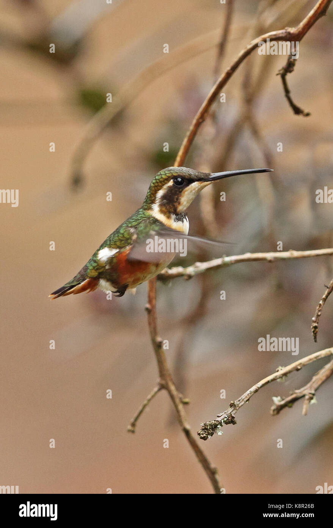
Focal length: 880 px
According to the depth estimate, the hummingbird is 26.6 cm from the camera.
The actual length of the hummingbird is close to 7.6 cm.
